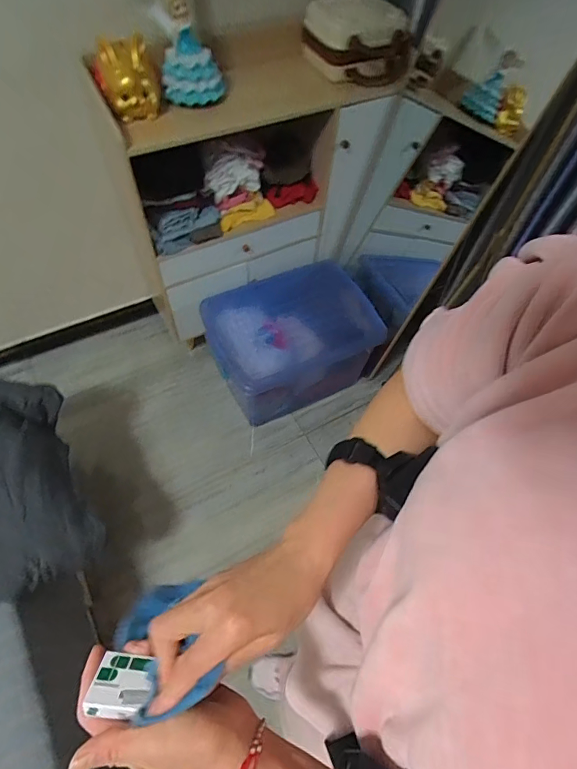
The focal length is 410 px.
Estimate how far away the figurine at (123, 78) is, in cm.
93.8
